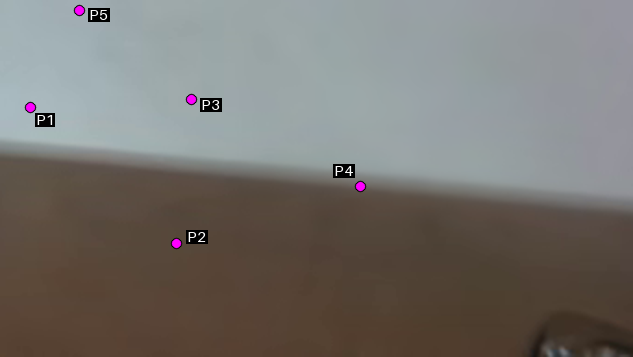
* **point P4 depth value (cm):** 62.3
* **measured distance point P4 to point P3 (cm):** 19.3
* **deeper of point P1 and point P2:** point P1
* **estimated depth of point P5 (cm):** 57.3
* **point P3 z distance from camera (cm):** 61.2
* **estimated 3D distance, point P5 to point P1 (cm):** 12.4
